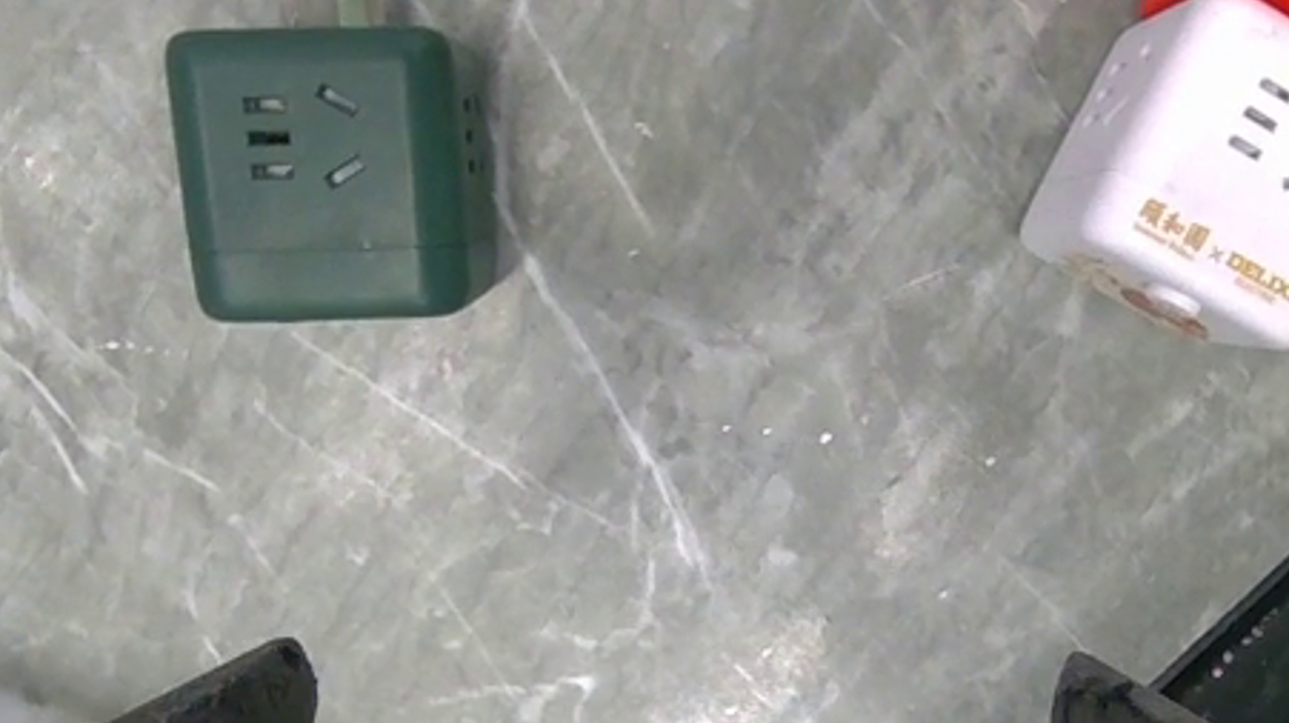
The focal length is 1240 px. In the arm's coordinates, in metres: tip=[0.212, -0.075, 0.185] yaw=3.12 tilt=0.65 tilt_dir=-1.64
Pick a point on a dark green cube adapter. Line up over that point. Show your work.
Dark green cube adapter: at (327, 118)
Going straight down, the gripper lands at: (684, 431)
Gap right in the image ~ -0.071 m
Gap up in the image ~ 0.072 m
Image right, in the arm's axes = (cos(yaw), sin(yaw)) = (cos(3.12), sin(3.12)) = (-1.000, 0.022)
Image up, in the arm's axes = (-sin(yaw), cos(yaw)) = (-0.022, -1.000)
Move = gap right * image right + gap up * image up = -0.071 * (-1.000, 0.022) + 0.072 * (-0.022, -1.000) = (0.069, -0.074) m
New position = tip + move = (0.212, -0.075) + (0.069, -0.074) = (0.281, -0.149) m
Length of the move = sqrt(0.069**2 + (-0.074)**2) = 0.101 m
Already lined up (within 0.02 m)? 0.101 >= 0.02, so no
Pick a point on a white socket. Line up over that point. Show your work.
White socket: at (1236, 150)
Going straight down, the gripper lands at: (684, 431)
Gap right in the image ~ 0.113 m
Gap up in the image ~ 0.069 m
Image right, in the arm's axes = (cos(yaw), sin(yaw)) = (cos(3.12), sin(3.12)) = (-1.000, 0.022)
Image up, in the arm's axes = (-sin(yaw), cos(yaw)) = (-0.022, -1.000)
Move = gap right * image right + gap up * image up = 0.113 * (-1.000, 0.022) + 0.069 * (-0.022, -1.000) = (-0.115, -0.067) m
New position = tip + move = (0.212, -0.075) + (-0.115, -0.067) = (0.097, -0.142) m
Length of the move = sqrt((-0.115)**2 + (-0.067)**2) = 0.133 m
Already lined up (within 0.02 m)? 0.133 >= 0.02, so no
